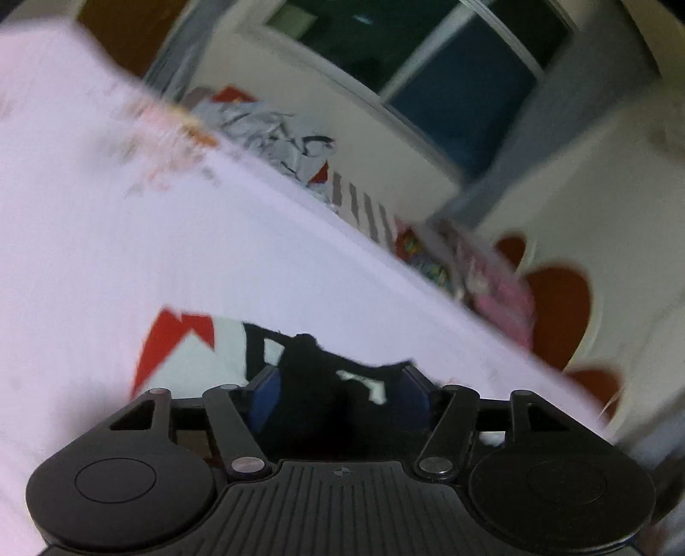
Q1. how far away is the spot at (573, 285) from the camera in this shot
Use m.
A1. 1.31

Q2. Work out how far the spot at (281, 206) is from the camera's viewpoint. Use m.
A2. 0.34

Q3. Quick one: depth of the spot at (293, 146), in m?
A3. 1.16

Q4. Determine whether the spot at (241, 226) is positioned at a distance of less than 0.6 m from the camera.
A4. Yes

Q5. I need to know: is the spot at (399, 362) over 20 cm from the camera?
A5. Yes

